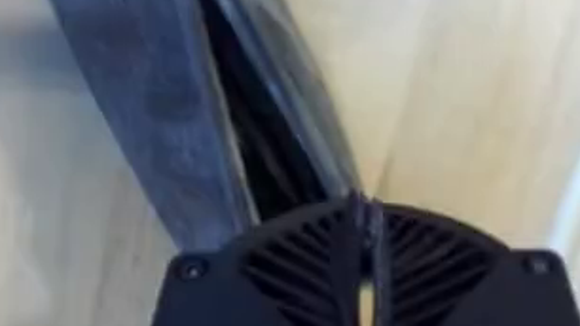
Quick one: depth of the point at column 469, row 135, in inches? 16 inches.
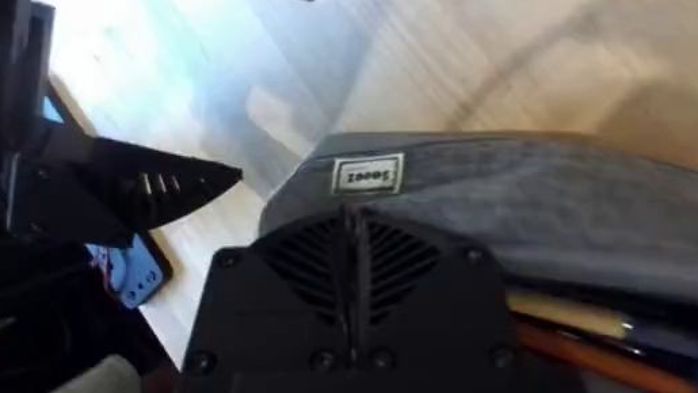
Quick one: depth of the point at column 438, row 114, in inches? 10 inches.
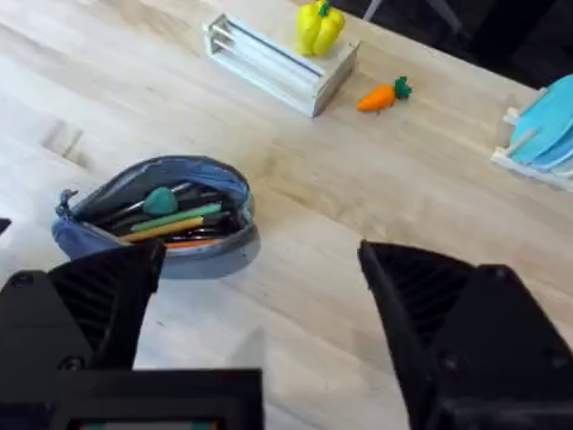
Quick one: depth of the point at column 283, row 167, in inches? 23 inches.
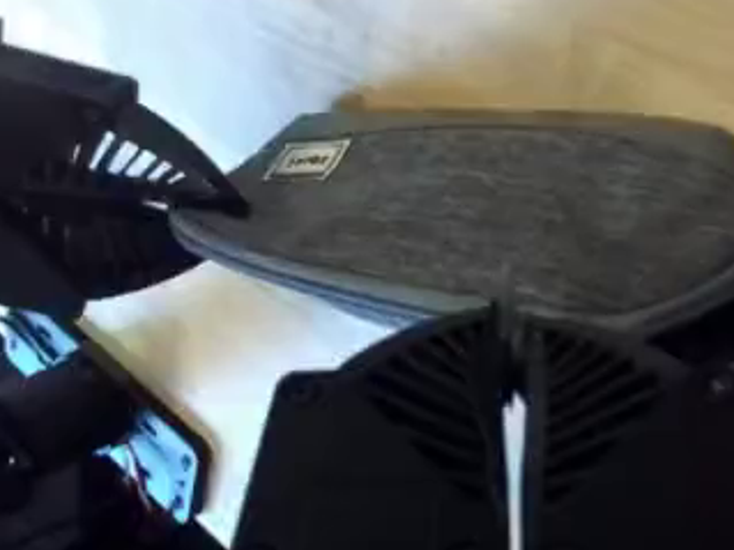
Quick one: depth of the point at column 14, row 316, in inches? 25 inches.
